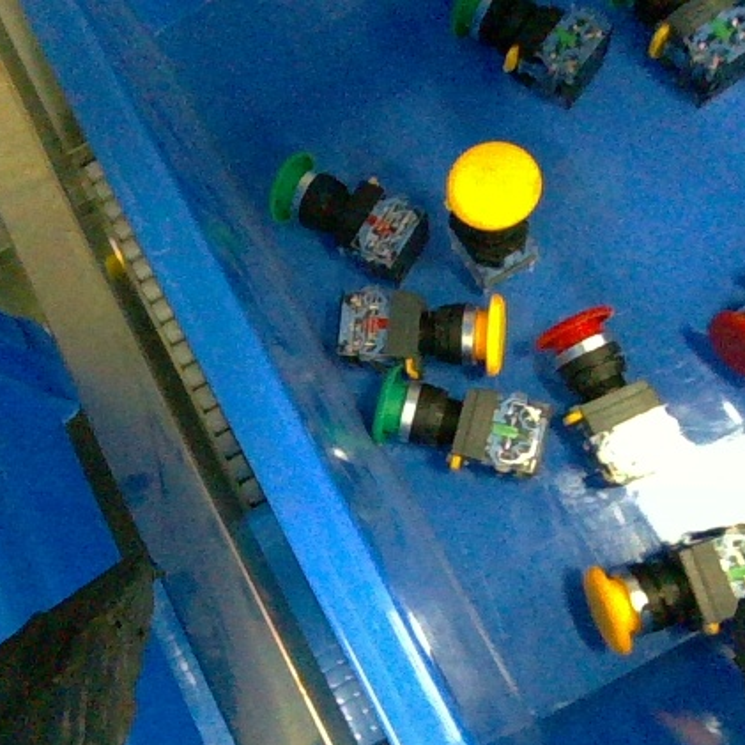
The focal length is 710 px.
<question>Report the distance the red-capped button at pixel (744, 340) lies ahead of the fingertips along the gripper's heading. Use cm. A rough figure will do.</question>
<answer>21 centimetres</answer>
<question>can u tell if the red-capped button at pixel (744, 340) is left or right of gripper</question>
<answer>right</answer>
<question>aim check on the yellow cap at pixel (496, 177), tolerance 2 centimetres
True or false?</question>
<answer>false</answer>
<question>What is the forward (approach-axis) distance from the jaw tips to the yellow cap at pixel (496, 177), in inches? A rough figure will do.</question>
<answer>9 inches</answer>
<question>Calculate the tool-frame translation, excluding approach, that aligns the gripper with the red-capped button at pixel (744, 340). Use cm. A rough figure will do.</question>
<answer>right by 15 centimetres; down by 5 centimetres</answer>
